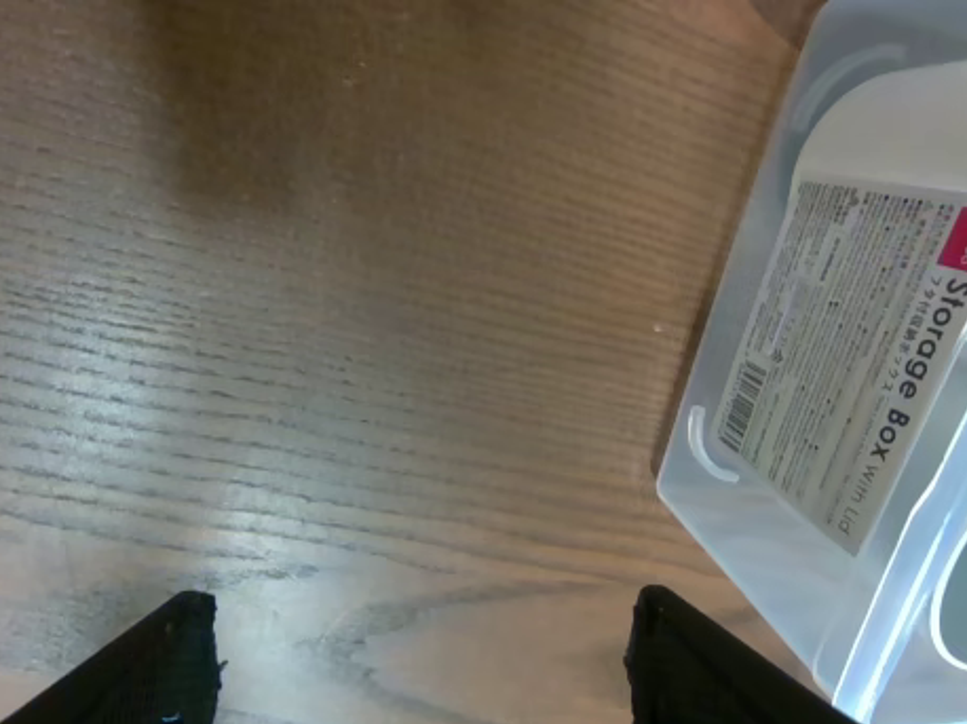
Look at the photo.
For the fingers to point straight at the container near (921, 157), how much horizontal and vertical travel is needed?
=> 109 millimeters to the right, then 52 millimeters up
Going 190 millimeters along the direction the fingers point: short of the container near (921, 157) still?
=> No
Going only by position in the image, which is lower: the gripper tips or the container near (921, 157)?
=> The gripper tips
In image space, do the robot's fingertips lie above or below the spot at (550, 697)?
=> Above
